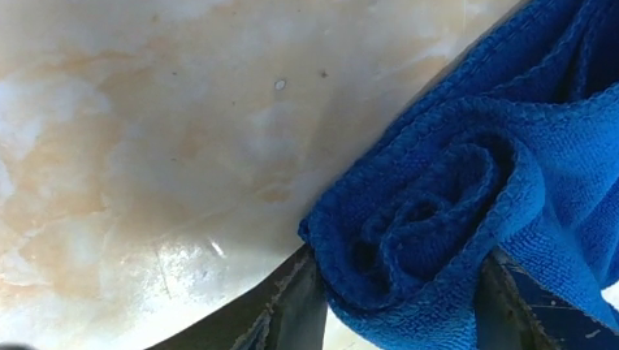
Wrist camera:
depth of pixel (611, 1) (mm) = 132
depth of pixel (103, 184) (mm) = 111
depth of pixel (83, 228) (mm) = 115
